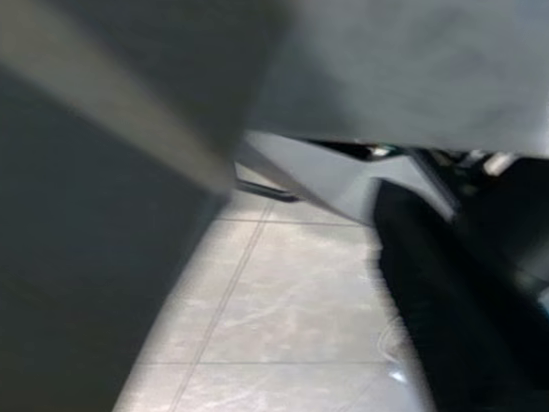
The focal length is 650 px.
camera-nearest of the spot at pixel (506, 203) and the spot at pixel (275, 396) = The spot at pixel (506, 203)
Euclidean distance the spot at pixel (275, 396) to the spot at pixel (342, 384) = 0.7 ft
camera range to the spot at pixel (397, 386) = 7.0 ft
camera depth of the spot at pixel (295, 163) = 3.0 ft
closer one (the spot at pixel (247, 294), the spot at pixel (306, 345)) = The spot at pixel (247, 294)
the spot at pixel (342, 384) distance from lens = 6.8 ft
